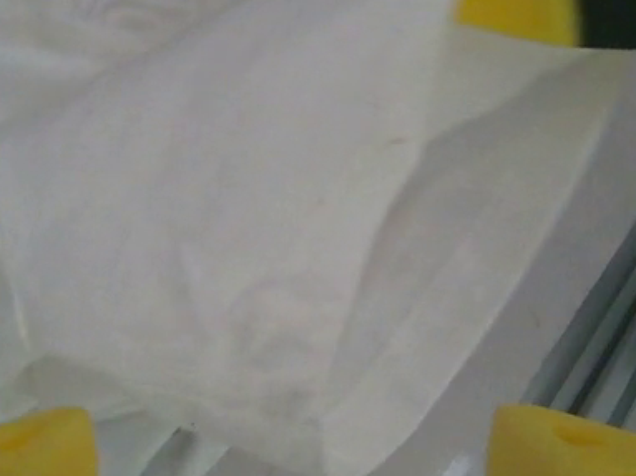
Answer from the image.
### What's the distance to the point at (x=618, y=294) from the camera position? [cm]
The distance from the camera to the point at (x=618, y=294) is 38.5 centimeters.

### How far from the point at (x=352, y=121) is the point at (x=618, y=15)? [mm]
The vector from the point at (x=618, y=15) to the point at (x=352, y=121) has a length of 62 millimeters.

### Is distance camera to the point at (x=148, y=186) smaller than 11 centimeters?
no

